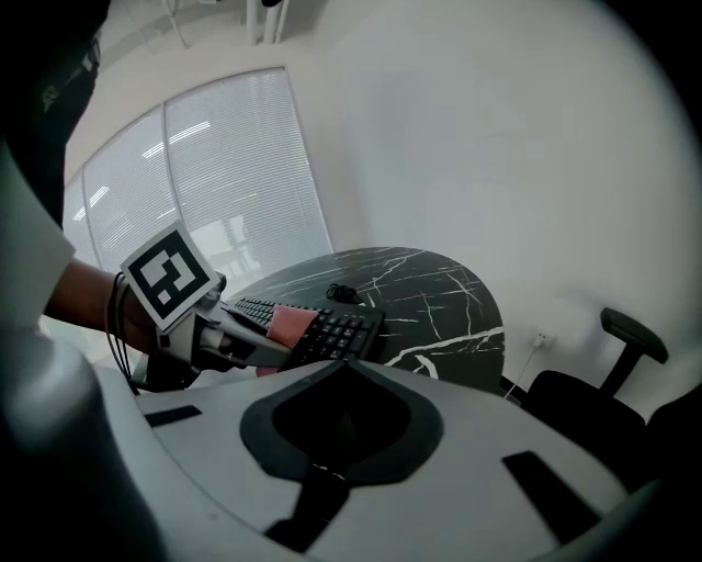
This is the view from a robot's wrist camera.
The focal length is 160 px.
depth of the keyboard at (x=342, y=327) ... 9.3 in.
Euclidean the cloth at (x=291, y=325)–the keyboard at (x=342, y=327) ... 2.9 in.
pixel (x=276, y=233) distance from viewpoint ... 47.9 in.
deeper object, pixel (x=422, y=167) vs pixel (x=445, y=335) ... Pixel (x=422, y=167).
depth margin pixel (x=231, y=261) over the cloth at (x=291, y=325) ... 37.1 in.
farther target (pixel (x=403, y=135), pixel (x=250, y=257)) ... Pixel (x=250, y=257).
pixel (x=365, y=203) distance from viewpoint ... 47.4 in.
